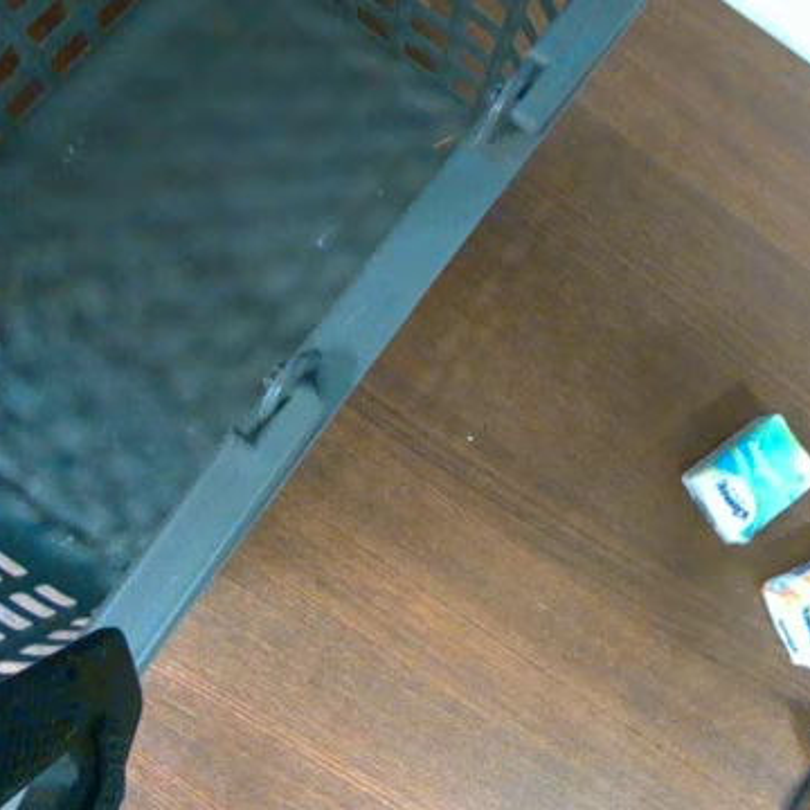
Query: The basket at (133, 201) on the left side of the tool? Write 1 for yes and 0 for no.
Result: 1
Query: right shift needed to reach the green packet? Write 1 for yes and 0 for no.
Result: 1
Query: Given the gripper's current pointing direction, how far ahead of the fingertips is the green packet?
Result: 32.6 centimetres
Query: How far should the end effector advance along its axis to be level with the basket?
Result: 36.2 centimetres
